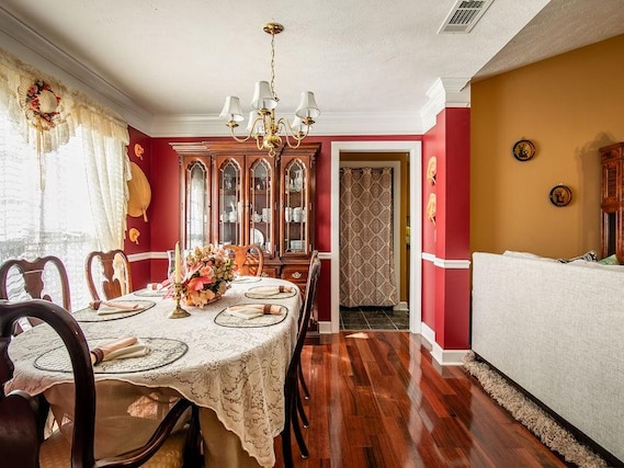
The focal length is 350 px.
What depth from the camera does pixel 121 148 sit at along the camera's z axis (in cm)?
324

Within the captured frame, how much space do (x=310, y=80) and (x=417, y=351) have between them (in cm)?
269

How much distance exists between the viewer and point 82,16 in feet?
6.62

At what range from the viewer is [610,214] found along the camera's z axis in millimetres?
3304

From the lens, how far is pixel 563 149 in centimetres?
347

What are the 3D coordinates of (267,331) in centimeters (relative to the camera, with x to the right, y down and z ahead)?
(-18, 39, 140)

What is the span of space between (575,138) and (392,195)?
225 cm

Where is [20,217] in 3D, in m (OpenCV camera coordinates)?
(-1.82, -0.10, 2.11)

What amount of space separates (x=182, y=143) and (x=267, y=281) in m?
2.18

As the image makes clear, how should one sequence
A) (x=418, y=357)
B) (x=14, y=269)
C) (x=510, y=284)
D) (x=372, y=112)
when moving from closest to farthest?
(x=14, y=269), (x=510, y=284), (x=418, y=357), (x=372, y=112)

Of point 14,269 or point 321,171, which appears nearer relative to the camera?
point 14,269

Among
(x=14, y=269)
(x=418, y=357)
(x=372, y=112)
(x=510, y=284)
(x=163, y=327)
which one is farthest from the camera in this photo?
(x=372, y=112)

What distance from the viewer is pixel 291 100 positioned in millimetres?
3479

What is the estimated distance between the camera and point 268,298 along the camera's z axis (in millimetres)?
2019

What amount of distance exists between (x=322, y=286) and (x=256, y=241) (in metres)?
0.91

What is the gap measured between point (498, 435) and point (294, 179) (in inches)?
110

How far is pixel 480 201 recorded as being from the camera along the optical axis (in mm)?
3505

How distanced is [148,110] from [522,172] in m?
3.90

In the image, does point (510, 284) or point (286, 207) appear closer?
point (510, 284)

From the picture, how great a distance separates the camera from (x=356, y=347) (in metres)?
3.48

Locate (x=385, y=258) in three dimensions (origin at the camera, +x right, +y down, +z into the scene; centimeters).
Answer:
(108, 36, 523)

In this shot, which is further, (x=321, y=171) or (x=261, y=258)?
(x=321, y=171)

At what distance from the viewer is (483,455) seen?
1.86 metres
